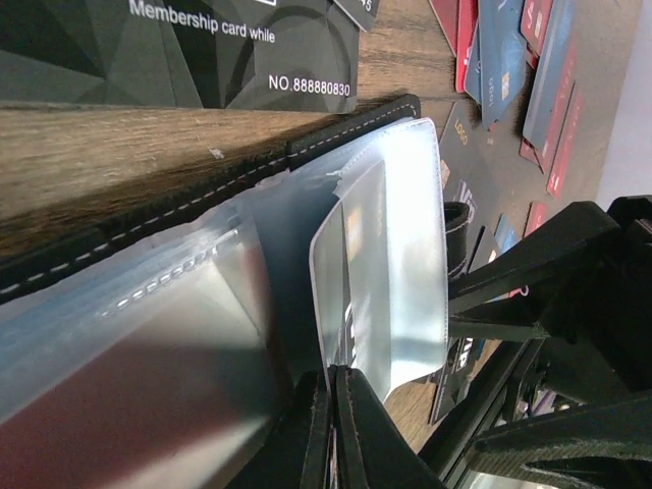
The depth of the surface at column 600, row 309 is 16.3 cm.
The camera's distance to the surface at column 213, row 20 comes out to 6.9 cm.
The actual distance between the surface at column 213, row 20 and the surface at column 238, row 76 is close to 1.0 cm.
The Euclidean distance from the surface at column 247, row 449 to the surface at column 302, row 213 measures 5.7 cm.
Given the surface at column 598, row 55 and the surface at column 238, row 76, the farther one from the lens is the surface at column 598, row 55.
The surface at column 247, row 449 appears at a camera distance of 9.4 cm.
